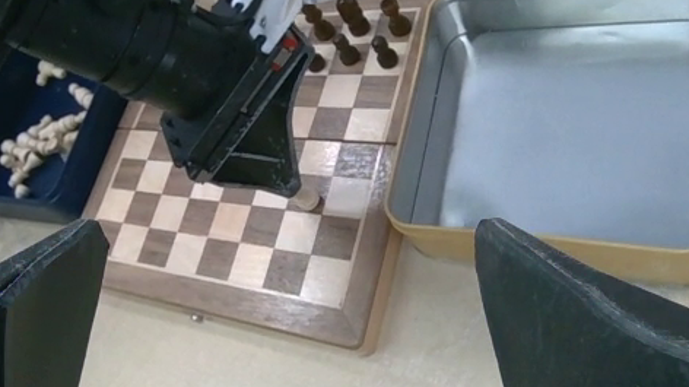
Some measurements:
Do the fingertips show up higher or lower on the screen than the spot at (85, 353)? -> In the image, the fingertips appear higher than the spot at (85, 353).
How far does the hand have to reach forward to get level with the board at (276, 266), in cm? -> The board at (276, 266): 14.4 centimeters.
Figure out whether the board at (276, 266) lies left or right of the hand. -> It's left for the board at (276, 266).
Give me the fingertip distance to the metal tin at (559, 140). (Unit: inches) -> The fingertips are 12.8 inches from the metal tin at (559, 140).
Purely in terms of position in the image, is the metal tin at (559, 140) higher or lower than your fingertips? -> In the image, the metal tin at (559, 140) appears higher than the fingertips.
